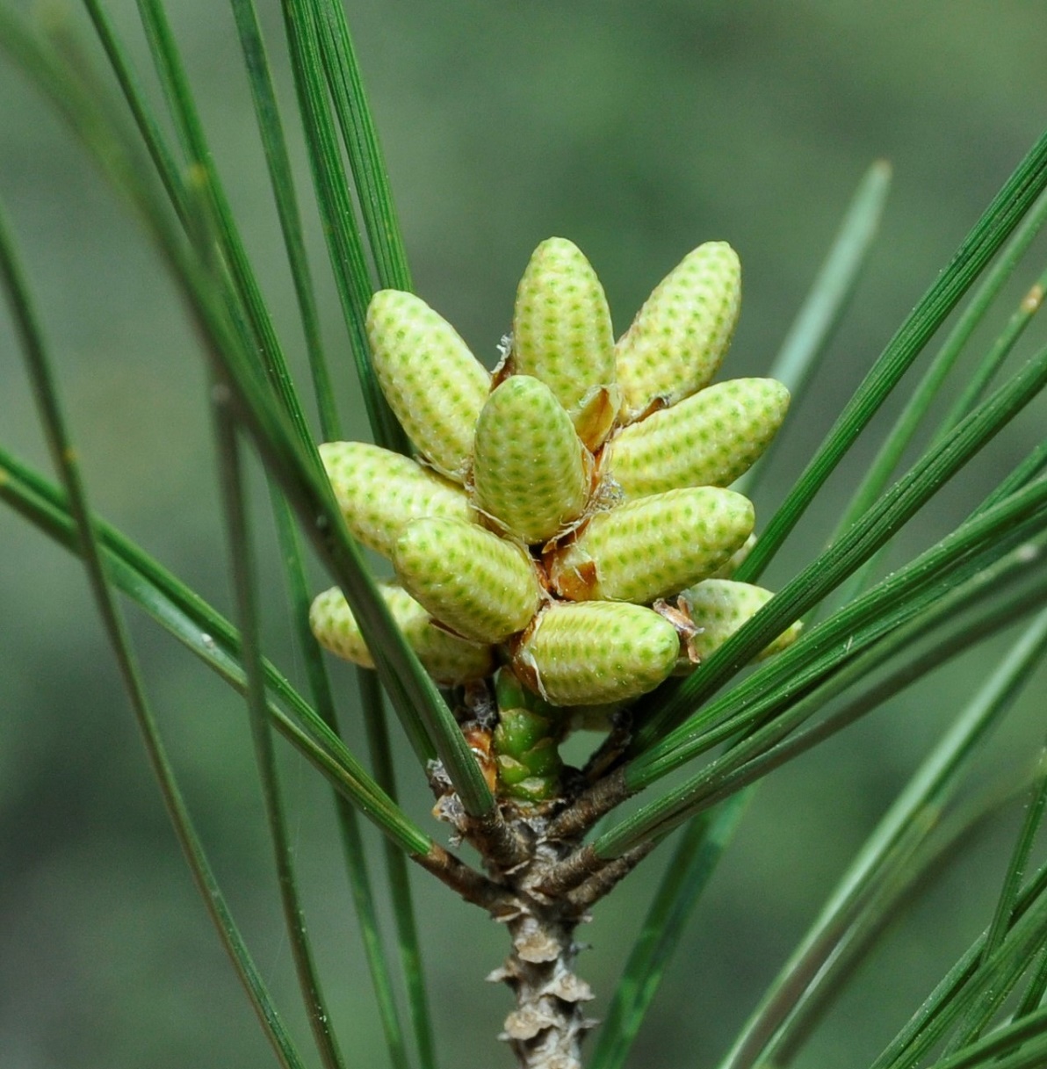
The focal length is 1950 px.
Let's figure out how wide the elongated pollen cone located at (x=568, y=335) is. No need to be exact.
7 millimetres
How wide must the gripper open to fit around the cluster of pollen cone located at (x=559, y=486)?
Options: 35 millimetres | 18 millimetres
35 millimetres
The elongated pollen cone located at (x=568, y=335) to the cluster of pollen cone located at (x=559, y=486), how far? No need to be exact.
11 millimetres
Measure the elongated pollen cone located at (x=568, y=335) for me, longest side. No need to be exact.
15 millimetres
